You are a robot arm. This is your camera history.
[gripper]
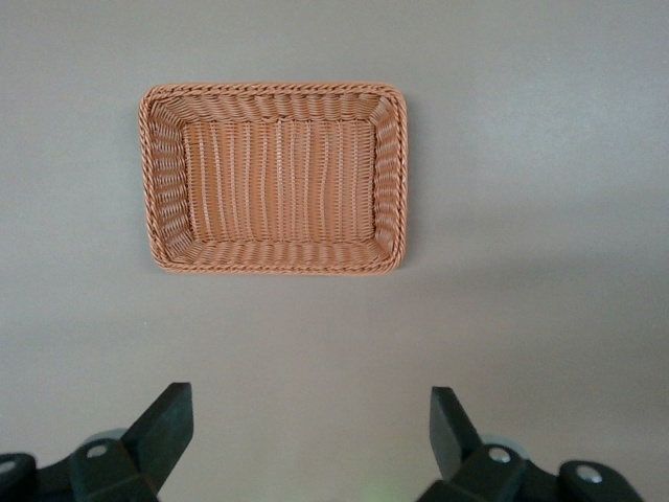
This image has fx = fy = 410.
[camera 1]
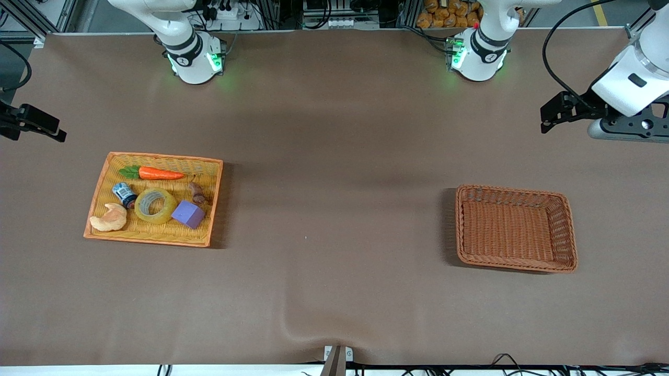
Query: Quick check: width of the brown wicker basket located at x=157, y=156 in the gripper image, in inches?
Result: approximately 9.6 inches
